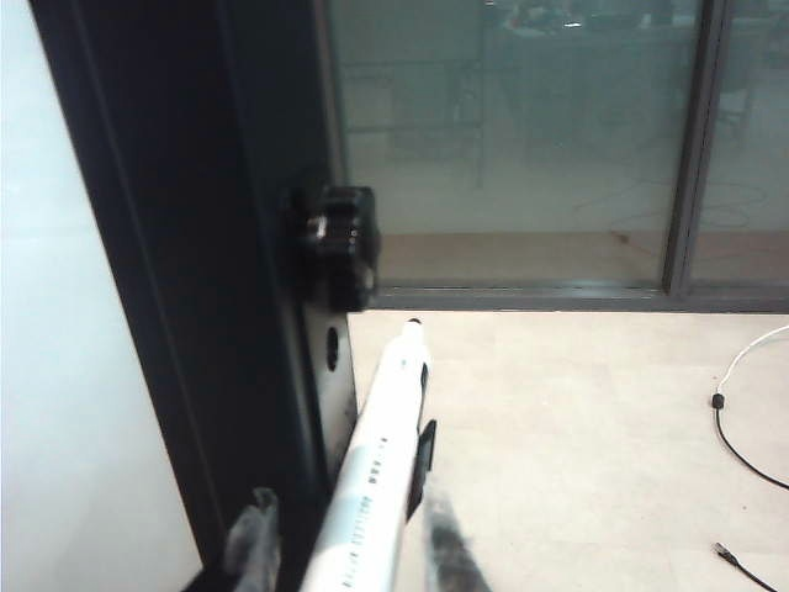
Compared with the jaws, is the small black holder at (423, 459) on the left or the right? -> Right.
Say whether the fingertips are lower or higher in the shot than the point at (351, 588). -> Higher.
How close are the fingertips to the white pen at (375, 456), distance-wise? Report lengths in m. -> About 0.016 m.
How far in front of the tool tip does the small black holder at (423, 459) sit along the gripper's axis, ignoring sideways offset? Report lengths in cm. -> About 2.1 cm.
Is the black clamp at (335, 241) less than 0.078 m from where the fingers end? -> Yes.
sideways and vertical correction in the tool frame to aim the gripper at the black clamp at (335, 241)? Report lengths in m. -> Left: 0.002 m and up: 0.042 m.
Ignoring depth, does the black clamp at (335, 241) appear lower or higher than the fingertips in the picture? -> Higher.
